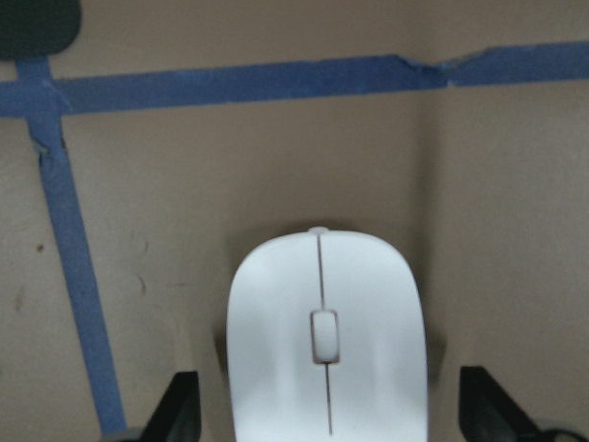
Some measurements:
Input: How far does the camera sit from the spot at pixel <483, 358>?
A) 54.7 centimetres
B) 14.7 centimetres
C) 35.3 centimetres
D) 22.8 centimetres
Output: B
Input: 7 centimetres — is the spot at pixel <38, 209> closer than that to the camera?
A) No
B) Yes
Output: A
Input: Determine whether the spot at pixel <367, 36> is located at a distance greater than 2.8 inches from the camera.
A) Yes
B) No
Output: A
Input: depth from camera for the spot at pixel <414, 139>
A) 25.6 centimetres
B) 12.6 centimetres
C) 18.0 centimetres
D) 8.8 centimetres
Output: B
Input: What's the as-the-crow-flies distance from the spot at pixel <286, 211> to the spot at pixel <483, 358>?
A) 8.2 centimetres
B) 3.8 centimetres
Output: A
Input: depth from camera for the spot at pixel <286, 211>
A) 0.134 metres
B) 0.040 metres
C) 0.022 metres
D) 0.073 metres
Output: A
